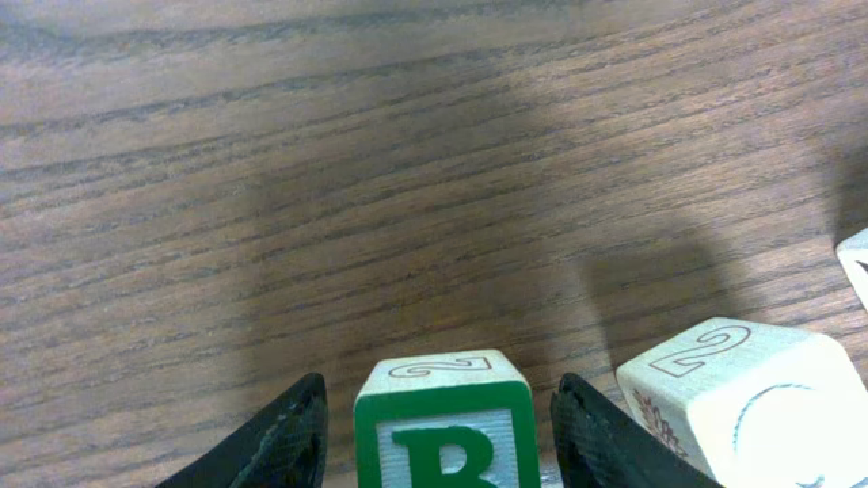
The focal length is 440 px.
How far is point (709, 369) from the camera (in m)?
0.08
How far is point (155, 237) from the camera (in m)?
0.10
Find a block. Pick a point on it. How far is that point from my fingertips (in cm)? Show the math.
Where the fingertips would meet: at (433, 400), depth ≈ 9.5 cm
Block: at (444, 407), depth ≈ 7.2 cm
Forward = object depth - fingertip depth = 7.2 - 9.5 = -2.3 cm
Right of the fingertips ≈ 0.2 cm
Down from the fingertips ≈ -0.7 cm
Straight-line distance = √(forward² + right² + down²) = √((-2.3)² + 0.2² + (-0.7)²) = 2.4 cm
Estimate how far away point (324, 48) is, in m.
0.11
